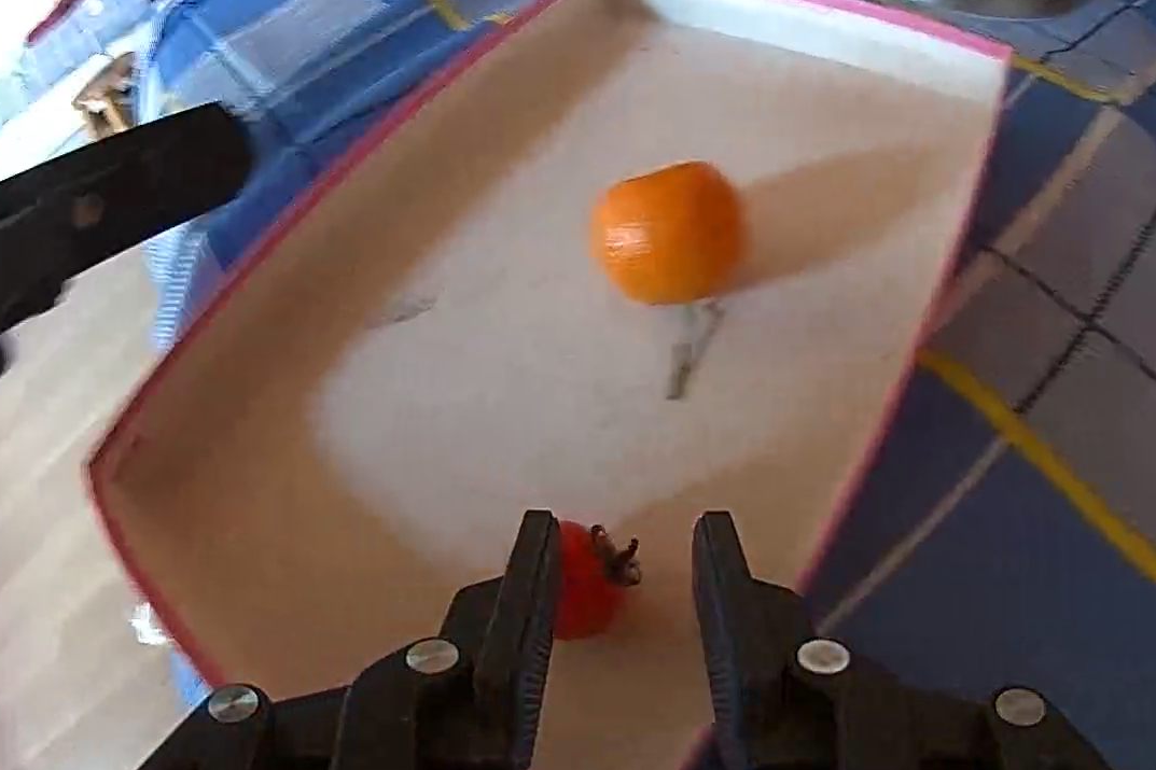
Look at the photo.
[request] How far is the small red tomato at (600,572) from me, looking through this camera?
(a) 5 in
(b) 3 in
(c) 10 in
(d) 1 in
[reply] (a) 5 in
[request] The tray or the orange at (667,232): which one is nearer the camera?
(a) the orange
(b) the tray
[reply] (a) the orange
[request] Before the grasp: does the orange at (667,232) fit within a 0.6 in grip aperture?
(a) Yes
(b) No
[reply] (b) No
